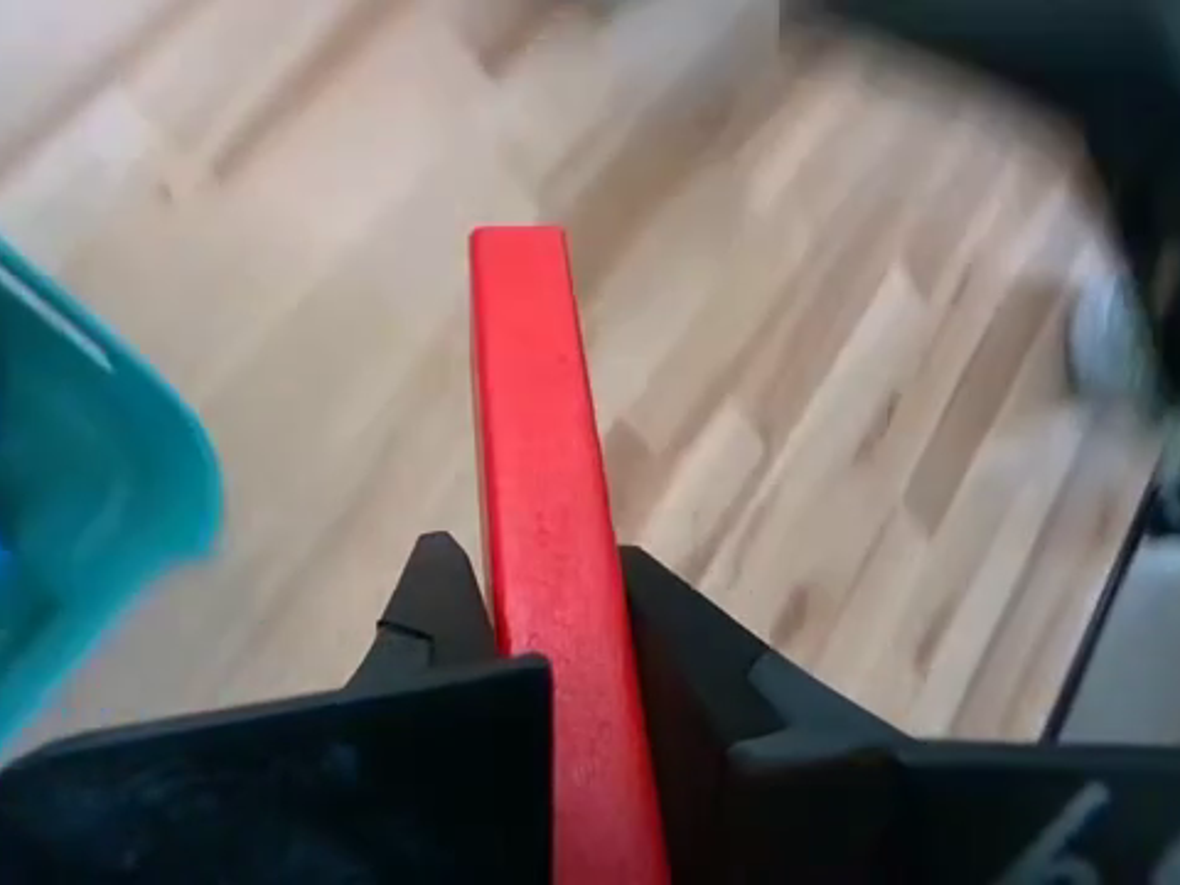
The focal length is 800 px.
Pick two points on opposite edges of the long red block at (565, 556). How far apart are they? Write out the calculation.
Real size ~ 1.5 cm
Edge pixels: (491, 569), (615, 549)
Apparent size = sqrt((615 - 491)**2 + (569 - 549)**2) = 126 px
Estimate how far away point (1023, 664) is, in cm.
52.9
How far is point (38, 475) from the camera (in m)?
0.25
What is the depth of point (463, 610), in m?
0.08
